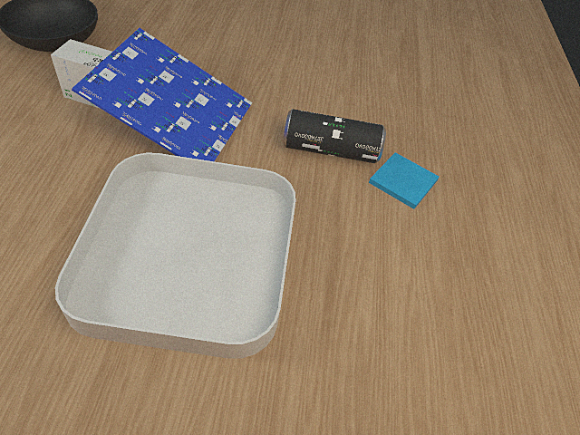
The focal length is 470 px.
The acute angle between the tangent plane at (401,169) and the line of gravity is 90°.
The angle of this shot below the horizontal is 50°.
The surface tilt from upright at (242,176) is 0°.
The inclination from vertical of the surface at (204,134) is 68°.
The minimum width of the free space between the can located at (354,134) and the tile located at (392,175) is 8 mm.
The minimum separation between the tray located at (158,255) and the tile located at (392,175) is 117 mm.
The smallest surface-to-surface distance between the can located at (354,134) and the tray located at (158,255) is 68 mm.
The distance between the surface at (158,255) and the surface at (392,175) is 323 mm.
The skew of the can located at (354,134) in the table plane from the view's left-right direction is 9°.
